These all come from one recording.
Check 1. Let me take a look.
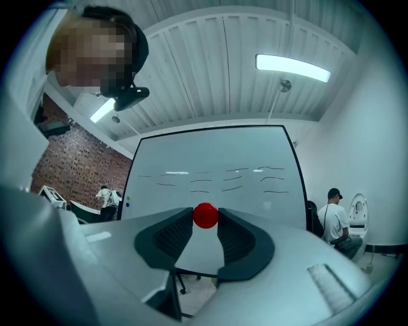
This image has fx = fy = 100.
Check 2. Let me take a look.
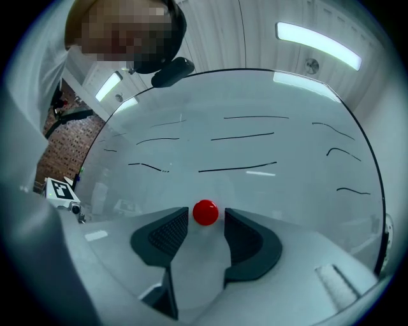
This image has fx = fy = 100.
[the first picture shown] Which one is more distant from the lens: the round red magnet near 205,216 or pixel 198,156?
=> pixel 198,156
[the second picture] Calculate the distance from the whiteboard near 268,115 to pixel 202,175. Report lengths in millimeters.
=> about 169 mm
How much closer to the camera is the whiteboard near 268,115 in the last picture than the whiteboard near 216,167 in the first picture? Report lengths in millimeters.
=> 403 mm
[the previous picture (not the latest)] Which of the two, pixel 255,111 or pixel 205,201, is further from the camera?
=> pixel 255,111
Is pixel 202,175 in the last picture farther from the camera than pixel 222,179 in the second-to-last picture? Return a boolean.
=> false
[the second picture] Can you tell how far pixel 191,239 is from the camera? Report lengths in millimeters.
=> about 110 mm
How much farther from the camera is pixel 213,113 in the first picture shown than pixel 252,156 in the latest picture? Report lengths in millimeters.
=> 1796 mm
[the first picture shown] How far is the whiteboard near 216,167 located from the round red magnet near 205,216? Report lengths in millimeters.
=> about 472 mm
